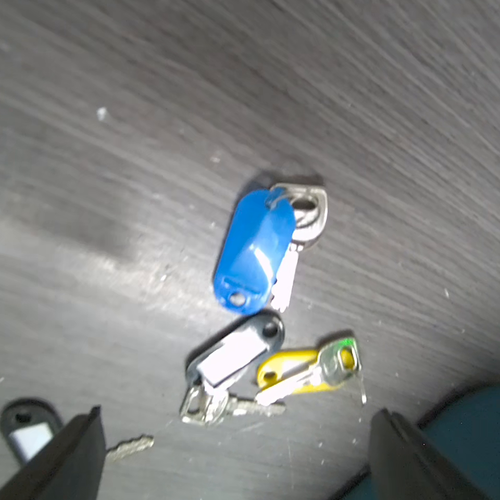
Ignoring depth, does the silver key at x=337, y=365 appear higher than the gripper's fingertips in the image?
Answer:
Yes.
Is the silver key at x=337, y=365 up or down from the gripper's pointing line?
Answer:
You'd move down.
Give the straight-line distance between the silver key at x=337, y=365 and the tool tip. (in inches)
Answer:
Looks like 3.5 inches.
